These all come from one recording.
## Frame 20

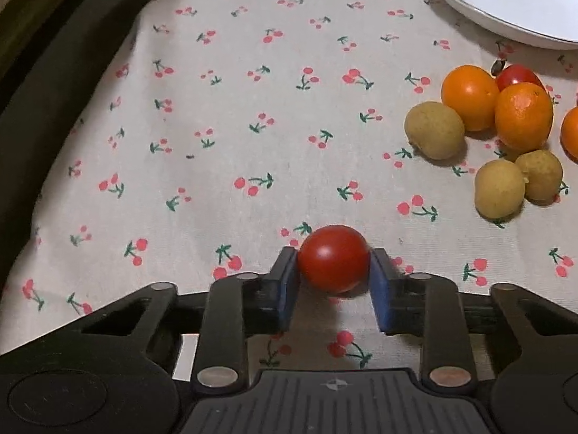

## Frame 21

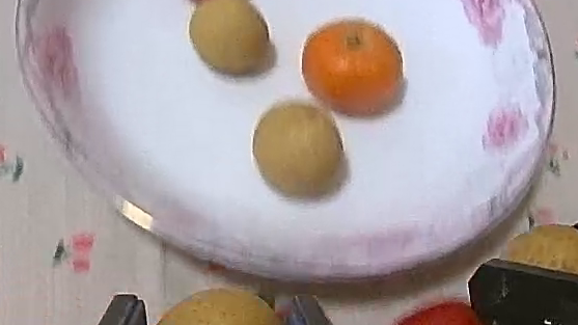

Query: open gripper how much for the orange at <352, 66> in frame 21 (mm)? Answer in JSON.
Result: {"result_mm": 36}
